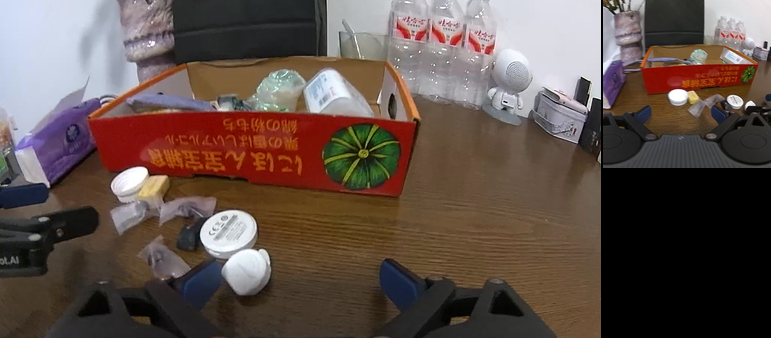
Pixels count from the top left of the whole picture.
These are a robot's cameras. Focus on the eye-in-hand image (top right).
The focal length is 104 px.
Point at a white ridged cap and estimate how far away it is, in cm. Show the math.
Position in the image: (678, 97)
Endpoints: (668, 97), (688, 97)
Apparent size = 688 - 668 = 20 px
Real size ~ 4.1 cm
Depth = focal length * real size / apparent size = 104 * 4.1 / 20 = 21.3 cm
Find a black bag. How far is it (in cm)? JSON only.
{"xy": [674, 17], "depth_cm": 36.6}
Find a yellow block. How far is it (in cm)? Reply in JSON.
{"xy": [693, 97], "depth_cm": 21.7}
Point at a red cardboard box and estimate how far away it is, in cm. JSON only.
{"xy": [696, 79], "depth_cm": 23.7}
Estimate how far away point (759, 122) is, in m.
0.069
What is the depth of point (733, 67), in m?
0.235
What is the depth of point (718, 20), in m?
0.481
